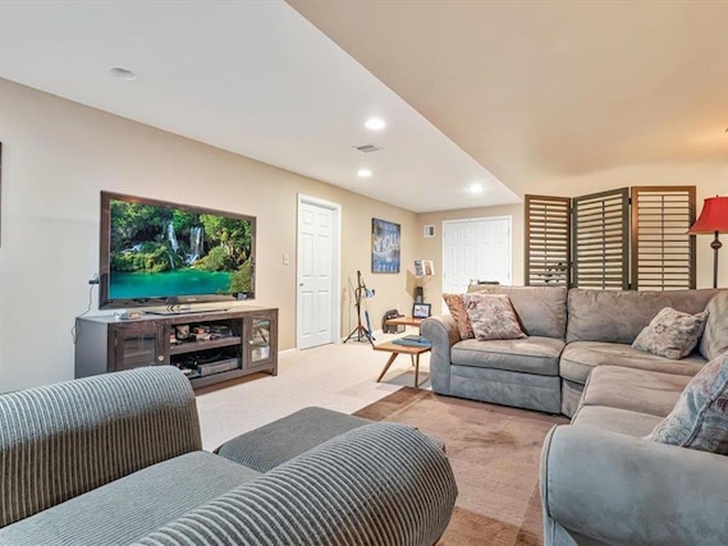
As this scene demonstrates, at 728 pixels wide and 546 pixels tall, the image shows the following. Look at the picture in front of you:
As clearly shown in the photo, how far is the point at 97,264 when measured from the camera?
10.0 ft

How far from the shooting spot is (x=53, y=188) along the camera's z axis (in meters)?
2.85

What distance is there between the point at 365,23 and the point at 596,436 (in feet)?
6.27

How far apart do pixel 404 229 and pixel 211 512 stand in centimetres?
693

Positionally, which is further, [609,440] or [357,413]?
[357,413]

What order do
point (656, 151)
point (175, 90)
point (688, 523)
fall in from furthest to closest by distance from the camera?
point (656, 151) → point (175, 90) → point (688, 523)

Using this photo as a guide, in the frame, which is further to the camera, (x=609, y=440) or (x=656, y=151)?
(x=656, y=151)

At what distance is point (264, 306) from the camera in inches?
172

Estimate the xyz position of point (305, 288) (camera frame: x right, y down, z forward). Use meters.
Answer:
(-0.75, 0.20, 5.07)

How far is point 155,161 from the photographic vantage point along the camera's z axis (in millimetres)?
3437

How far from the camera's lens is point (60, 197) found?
2882mm

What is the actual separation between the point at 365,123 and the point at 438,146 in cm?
90

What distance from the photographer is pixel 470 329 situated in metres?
3.30

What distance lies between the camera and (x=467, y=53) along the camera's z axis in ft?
6.87

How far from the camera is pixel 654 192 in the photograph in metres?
3.59

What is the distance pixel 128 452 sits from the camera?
3.78ft

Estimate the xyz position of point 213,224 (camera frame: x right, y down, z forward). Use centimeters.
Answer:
(-142, -46, 376)

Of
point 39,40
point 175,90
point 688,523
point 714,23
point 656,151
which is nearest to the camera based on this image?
point 688,523

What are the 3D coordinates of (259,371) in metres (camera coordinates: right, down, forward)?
(-1.01, 0.95, 3.81)

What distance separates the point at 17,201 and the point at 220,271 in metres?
1.53

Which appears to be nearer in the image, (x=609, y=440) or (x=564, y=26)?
(x=609, y=440)

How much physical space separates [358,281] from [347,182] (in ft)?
5.10

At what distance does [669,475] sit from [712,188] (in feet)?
18.0
